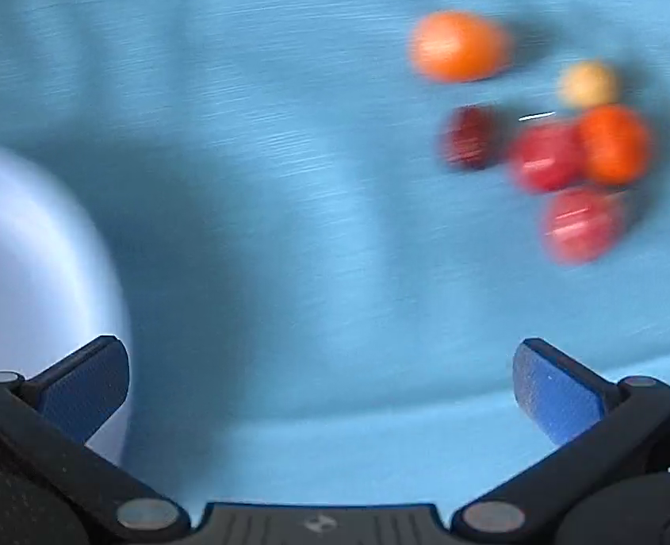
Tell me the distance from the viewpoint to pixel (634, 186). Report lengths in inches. 9.9
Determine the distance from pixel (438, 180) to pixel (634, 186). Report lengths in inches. 3.9
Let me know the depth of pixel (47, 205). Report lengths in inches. 8.1
